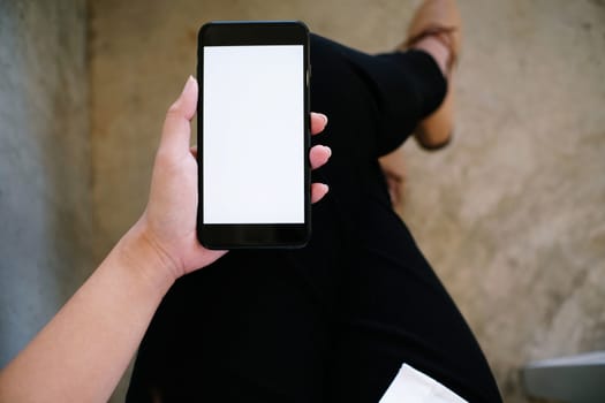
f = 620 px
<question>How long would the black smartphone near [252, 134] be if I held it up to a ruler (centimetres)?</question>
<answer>15.8 cm or so.</answer>
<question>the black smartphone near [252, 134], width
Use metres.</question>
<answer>It measures about 0.078 m.</answer>
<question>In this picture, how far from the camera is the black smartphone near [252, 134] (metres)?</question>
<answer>0.441 m.</answer>
